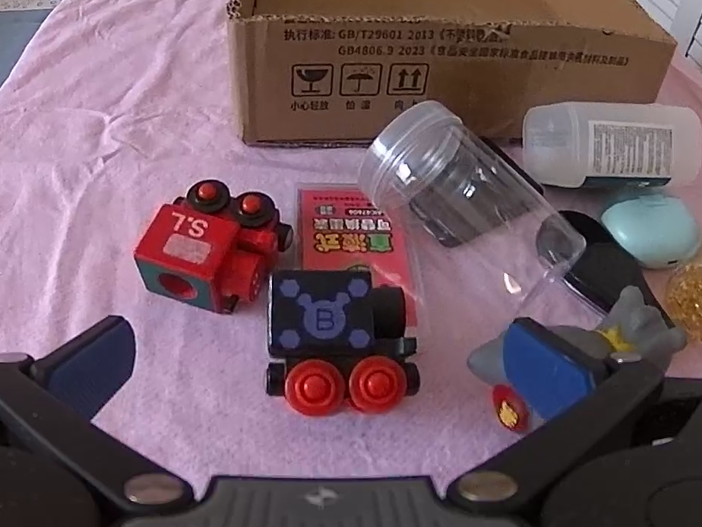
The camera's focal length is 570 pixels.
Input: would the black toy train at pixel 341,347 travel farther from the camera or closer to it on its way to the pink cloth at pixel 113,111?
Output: farther
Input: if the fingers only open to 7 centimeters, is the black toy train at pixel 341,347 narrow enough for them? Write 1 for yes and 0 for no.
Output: 1
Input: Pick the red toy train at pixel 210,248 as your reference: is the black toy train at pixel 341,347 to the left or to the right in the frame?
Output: right
